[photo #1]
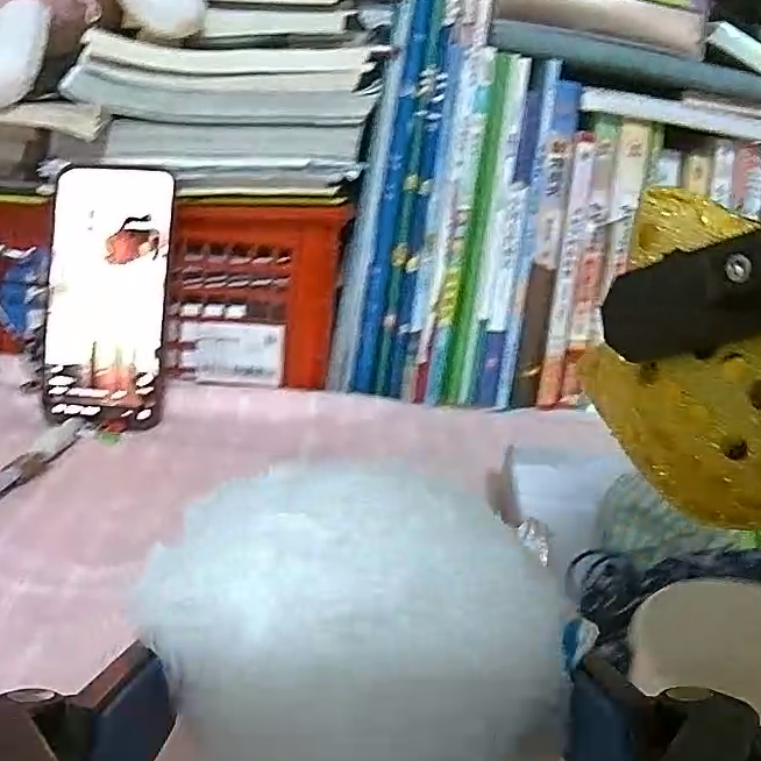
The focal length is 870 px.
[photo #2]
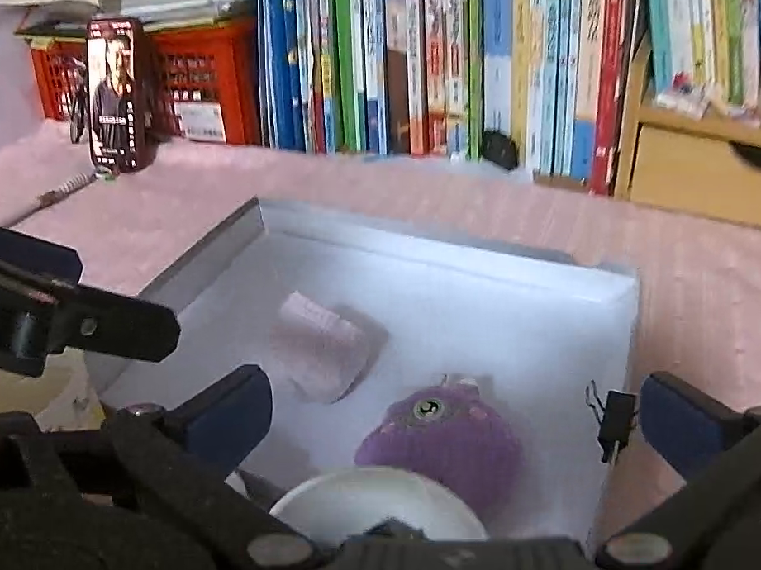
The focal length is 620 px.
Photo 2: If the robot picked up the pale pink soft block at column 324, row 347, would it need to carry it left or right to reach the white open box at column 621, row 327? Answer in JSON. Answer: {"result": "right"}
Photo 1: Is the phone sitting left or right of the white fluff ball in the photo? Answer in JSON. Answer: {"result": "left"}
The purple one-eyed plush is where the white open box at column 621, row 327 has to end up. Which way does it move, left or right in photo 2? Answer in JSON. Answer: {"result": "left"}
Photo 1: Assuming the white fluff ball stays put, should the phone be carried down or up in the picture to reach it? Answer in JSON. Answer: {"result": "down"}
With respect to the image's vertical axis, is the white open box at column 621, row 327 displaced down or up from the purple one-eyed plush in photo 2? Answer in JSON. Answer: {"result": "up"}
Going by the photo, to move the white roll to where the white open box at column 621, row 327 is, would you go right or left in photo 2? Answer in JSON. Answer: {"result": "right"}
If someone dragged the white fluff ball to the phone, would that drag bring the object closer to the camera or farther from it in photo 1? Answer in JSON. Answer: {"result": "farther"}
